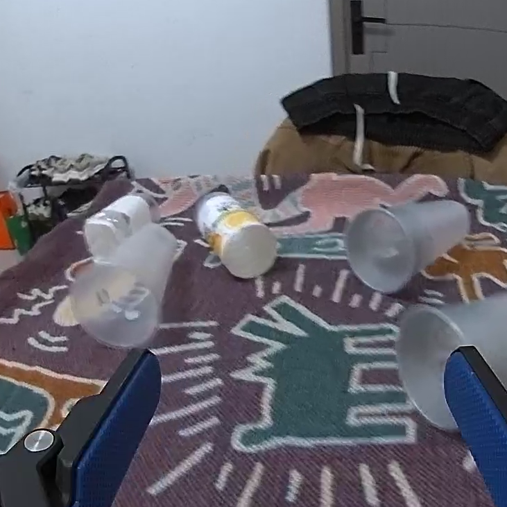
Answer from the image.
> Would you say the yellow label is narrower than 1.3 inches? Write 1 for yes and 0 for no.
0
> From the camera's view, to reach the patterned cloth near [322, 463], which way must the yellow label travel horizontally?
right
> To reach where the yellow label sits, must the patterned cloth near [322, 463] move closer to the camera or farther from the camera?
farther
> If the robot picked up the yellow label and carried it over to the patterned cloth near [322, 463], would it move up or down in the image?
down
